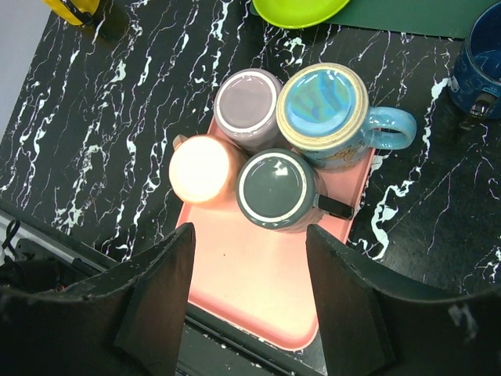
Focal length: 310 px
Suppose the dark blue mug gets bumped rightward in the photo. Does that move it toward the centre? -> No.
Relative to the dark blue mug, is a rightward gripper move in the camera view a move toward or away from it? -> Toward.
